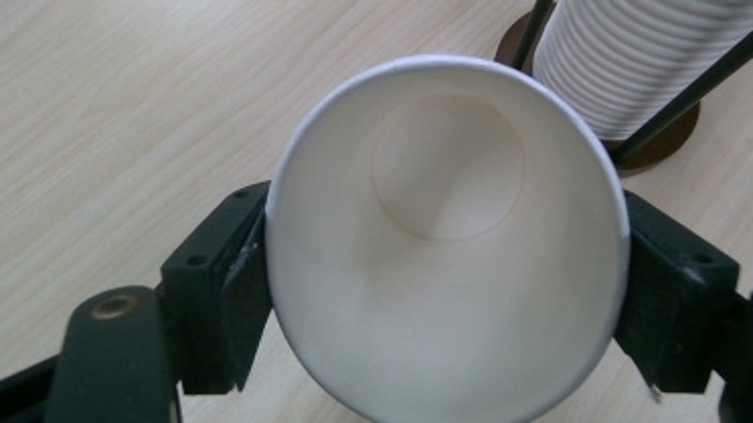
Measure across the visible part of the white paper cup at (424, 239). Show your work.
Actual size ≈ 6.5 cm
Opposite edges: (268, 239), (626, 239)
Apparent size = 626 - 268 = 358 px
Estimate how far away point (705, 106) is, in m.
0.235
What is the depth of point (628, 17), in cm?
15.4
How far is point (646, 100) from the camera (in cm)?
18.4
